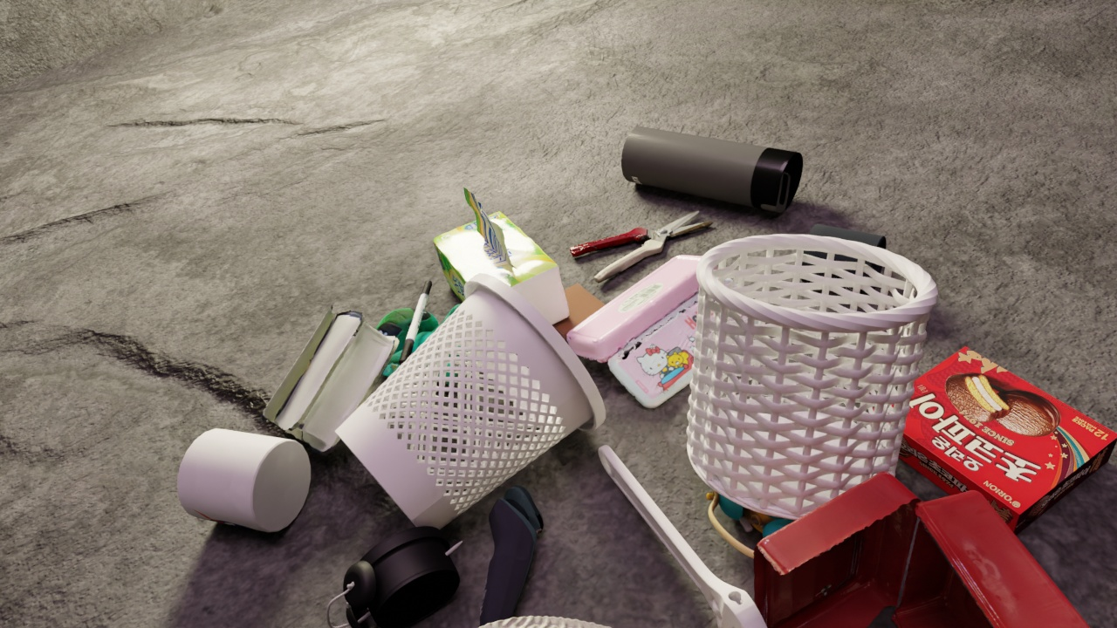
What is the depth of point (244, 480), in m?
0.777
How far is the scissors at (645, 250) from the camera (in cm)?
107.4
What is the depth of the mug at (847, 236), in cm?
94.8
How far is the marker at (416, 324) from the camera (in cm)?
92.4
